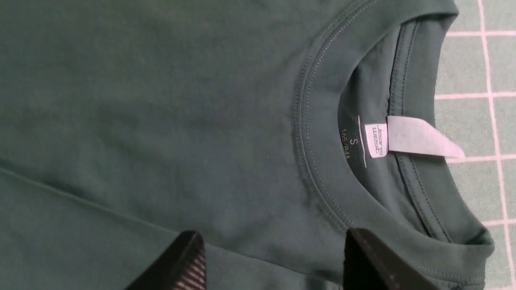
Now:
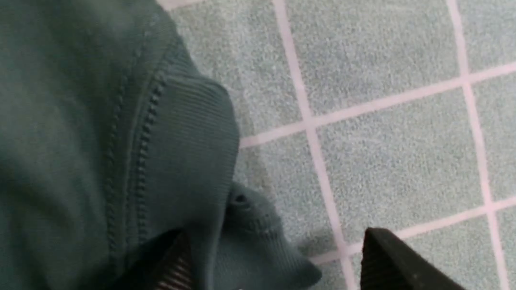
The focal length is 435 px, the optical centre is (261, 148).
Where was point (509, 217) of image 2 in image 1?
[485, 103]
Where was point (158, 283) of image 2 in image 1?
on the gripper
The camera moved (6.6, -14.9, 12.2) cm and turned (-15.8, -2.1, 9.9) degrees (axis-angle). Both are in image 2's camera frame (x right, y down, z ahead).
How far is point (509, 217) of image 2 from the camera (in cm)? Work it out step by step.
In image 1: (485, 103)
Lens distortion: small
With the camera's turn undone = (485, 103) rotated by (15.8, 2.1, -9.9) degrees = (502, -72)
Parallax in y = -72 - 217 = -289 px
Pixels from centre = -72 - 148 = -220 px
Depth = (focal length * move down - pixels from centre * move ahead) / parallax = (435 * (-14.9) - (-220) * 12.2) / (-289) = (-6481.5 - (-2684)) / (-289) = -3797.5 / (-289) = 13.1 cm
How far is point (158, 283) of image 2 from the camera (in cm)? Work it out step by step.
In image 1: it moves with the camera, so can't triangulate
Depth by eye ≈ 8.9 cm
